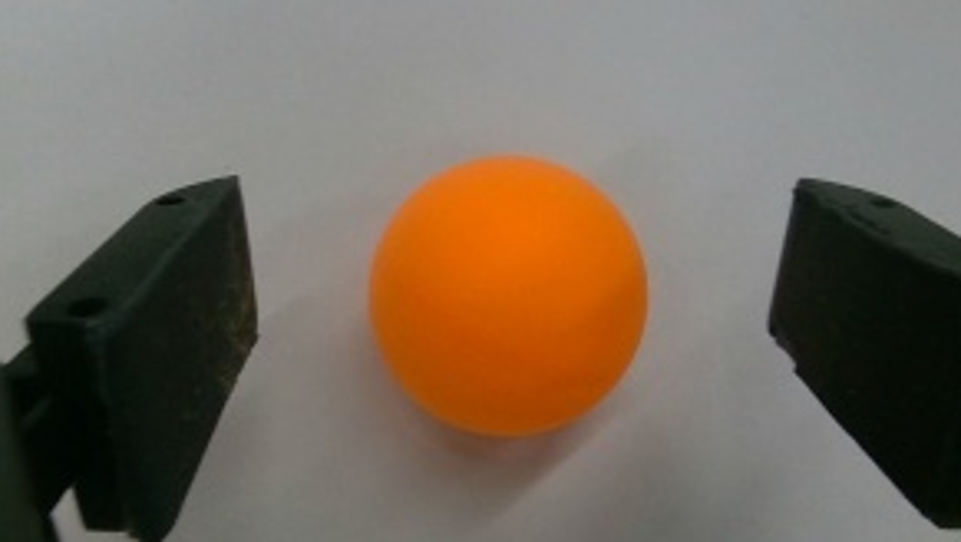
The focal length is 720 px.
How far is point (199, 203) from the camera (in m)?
0.087
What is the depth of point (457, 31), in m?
0.143
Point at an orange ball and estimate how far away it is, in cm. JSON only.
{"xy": [506, 295], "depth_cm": 8.9}
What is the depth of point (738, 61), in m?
0.149
